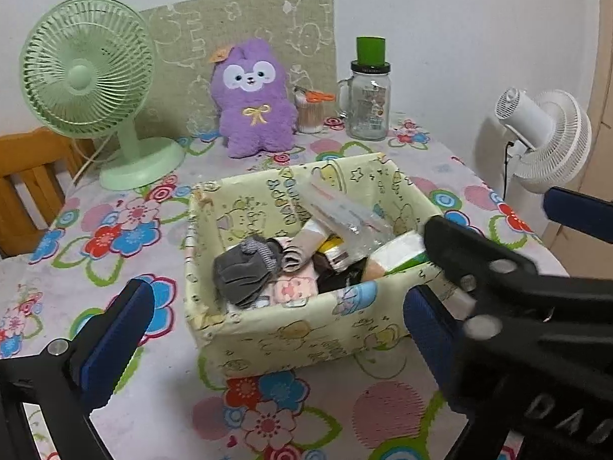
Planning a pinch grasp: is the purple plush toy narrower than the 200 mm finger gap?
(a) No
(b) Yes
b
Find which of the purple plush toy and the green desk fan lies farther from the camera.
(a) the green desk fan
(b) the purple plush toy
b
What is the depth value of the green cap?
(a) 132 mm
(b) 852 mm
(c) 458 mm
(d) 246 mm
c
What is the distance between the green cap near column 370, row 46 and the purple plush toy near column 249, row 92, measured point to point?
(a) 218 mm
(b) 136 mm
a
